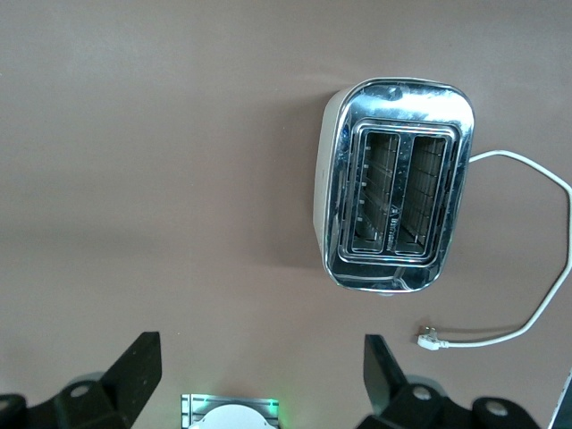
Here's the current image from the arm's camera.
**Question:** Looking at this photo, what's the depth of the toaster?
**Answer:** Roughly 15.2 inches.

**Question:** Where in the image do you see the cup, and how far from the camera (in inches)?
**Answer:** Not in view.

